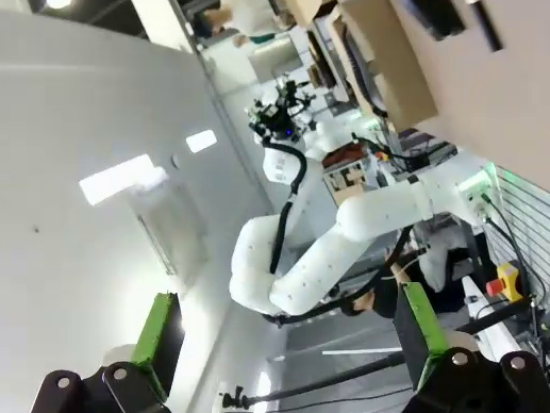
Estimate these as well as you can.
pixel 134,279 distance from viewpoint (meters) = 2.51
camera-to-pixel 283,153 distance (meters) = 1.11
pixel 237,336 depth from viewpoint (meters) = 3.45
